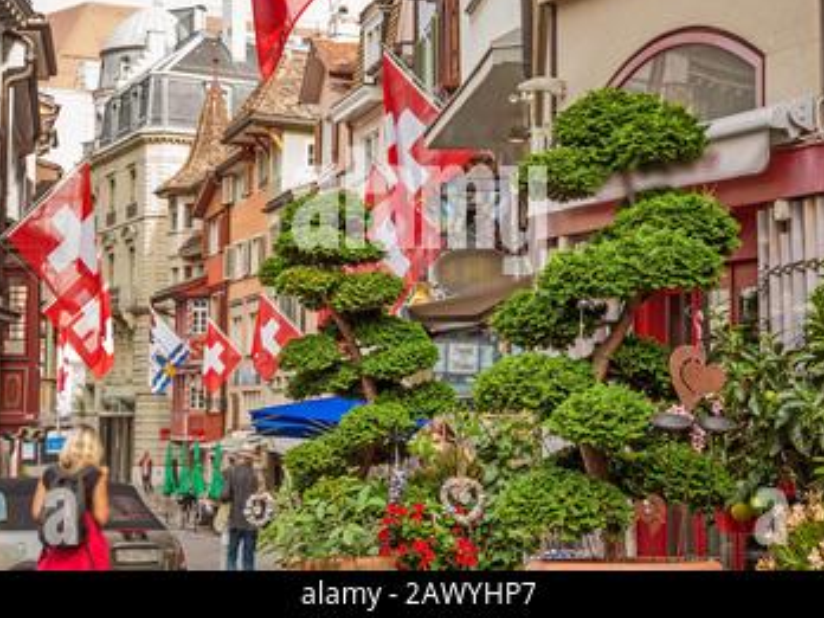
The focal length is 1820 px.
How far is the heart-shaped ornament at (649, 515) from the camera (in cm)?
1125.8
